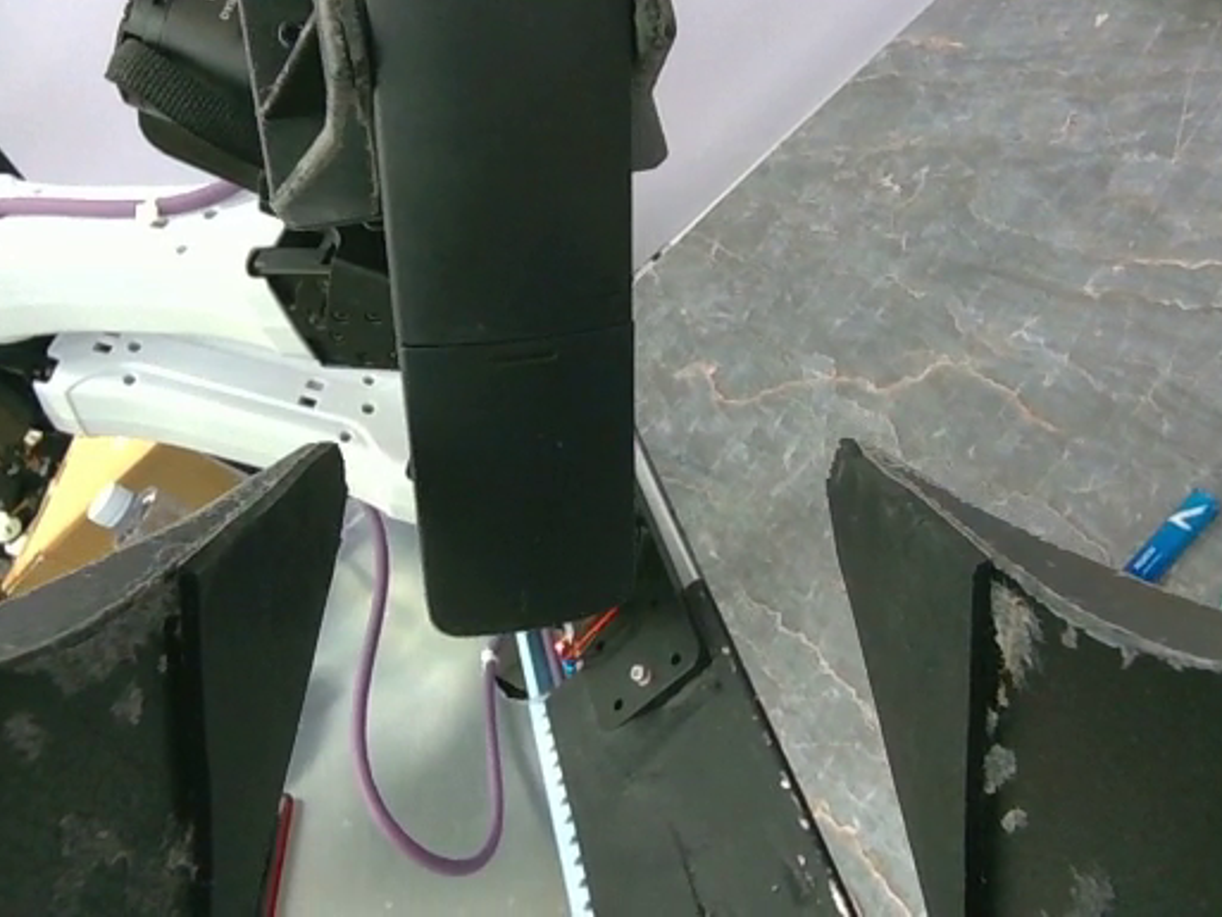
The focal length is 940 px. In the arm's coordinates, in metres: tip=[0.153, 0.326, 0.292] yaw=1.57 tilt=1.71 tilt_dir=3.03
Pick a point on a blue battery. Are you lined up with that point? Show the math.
Blue battery: at (1196, 513)
Going straight down, the gripper lands at: (625, 495)
Offset right in the image ≈ 0.071 m
Offset up in the image ≈ 0.118 m
Image right, in the arm's axes = (cos(yaw), sin(yaw)) = (cos(1.57), sin(1.57)) = (0.001, 1.000)
Image up, in the arm's axes = (-sin(yaw), cos(yaw)) = (-1.000, 0.001)
Move = offset right × image right + offset up × image up = 0.071 × (0.001, 1.000) + 0.118 × (-1.000, 0.001) = (-0.118, 0.071) m
Target = tip + move = (0.153, 0.326) + (-0.118, 0.071) = (0.035, 0.397) m
Distance to move = √((-0.118)² + 0.071²) = 0.138 m
Lined up (within 0.02 m)? 0.138 ≥ 0.02, so no
